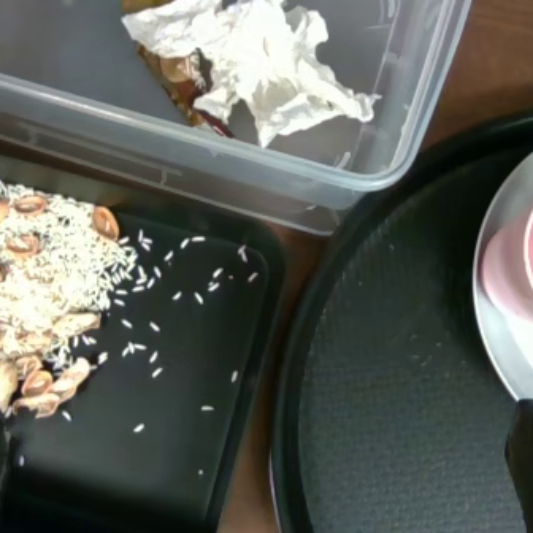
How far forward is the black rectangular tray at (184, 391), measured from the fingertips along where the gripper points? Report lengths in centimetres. 15.2 centimetres
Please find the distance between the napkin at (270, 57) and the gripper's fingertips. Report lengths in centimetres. 21.9 centimetres
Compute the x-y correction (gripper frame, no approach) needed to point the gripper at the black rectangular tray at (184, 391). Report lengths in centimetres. left by 4.3 centimetres, down by 12.5 centimetres
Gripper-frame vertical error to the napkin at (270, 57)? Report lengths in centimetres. up by 4.3 centimetres
